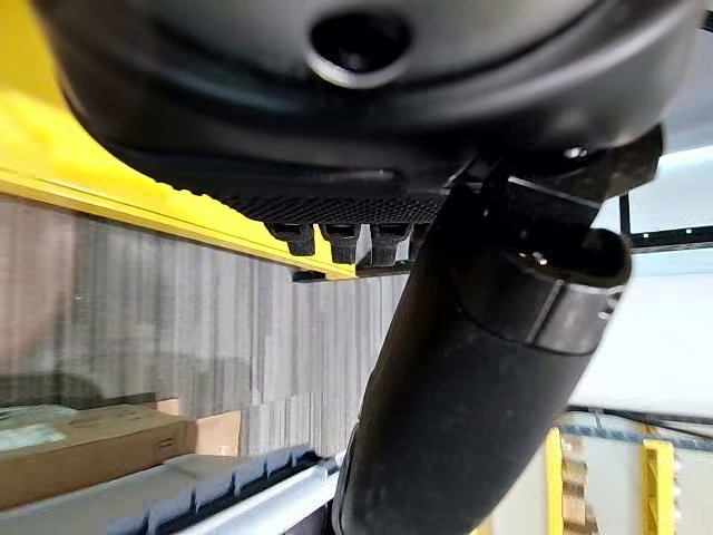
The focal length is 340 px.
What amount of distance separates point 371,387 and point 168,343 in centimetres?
66.9

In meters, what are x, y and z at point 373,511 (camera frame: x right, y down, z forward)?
(0.000, 0.063, 0.094)

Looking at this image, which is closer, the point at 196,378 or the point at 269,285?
the point at 196,378

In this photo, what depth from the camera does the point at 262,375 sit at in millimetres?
817

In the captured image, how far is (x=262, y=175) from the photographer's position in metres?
0.07

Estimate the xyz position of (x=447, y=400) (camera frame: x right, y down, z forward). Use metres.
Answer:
(0.016, 0.026, 0.074)

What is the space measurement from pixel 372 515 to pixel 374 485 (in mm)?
11

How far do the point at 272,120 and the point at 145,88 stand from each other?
0.02 metres

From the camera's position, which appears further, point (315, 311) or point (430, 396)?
point (315, 311)

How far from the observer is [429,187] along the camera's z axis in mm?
67

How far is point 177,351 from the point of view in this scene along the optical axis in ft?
2.12

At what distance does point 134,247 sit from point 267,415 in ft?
1.56

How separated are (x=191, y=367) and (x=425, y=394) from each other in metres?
0.71

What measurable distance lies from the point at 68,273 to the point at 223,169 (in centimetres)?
61.8

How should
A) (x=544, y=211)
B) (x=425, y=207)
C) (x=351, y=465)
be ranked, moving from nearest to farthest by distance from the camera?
1. (x=544, y=211)
2. (x=425, y=207)
3. (x=351, y=465)

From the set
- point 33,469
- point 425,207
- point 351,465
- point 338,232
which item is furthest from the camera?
point 33,469

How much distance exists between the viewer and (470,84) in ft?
0.16

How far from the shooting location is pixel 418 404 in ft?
0.25

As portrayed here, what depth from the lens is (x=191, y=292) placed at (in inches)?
26.62

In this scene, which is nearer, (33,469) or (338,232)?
(338,232)

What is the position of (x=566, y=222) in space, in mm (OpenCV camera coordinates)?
(35, -11, 61)

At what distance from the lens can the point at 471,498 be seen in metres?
0.08

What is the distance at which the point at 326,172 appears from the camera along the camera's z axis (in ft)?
0.21
